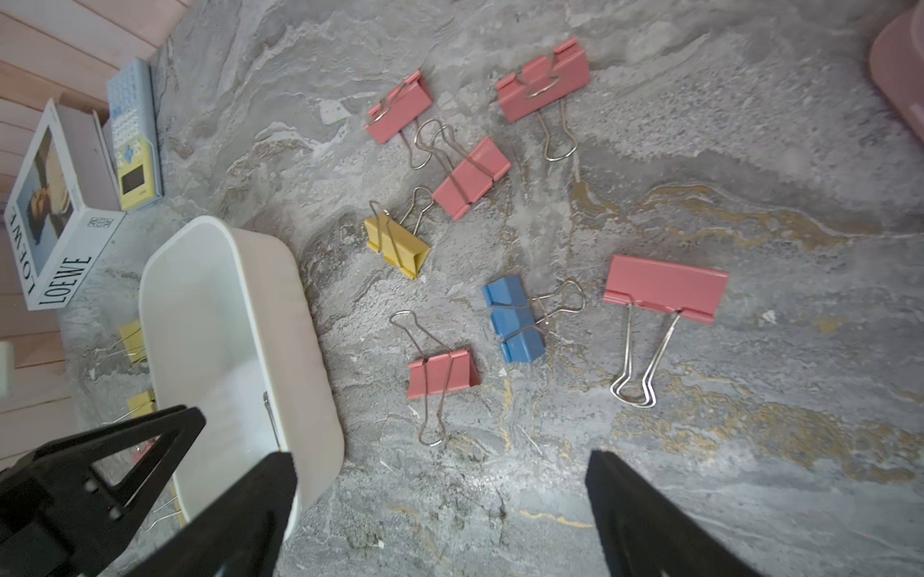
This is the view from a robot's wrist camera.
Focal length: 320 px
how far left right up down to get on the pink binder clip near 665,287
right: 11.7 centimeters; up: 1.1 centimeters

Fingertips to the blue clip near 505,297: how far?
approx. 12.2 centimeters

Question for the scene: gripper goes 5 centimeters ahead in its facing direction — is the pink binder clip near 665,287 still beyond it? Reply YES or NO.
YES

